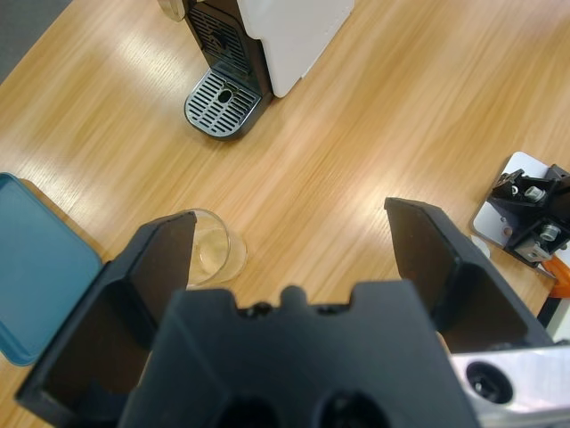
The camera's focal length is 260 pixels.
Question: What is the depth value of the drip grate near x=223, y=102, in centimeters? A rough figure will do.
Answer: 33 cm

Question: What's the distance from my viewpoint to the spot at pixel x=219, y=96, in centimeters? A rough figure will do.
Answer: 33 cm

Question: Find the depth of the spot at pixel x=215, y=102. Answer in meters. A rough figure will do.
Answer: 0.33 m

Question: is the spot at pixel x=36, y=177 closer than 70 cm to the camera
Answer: Yes

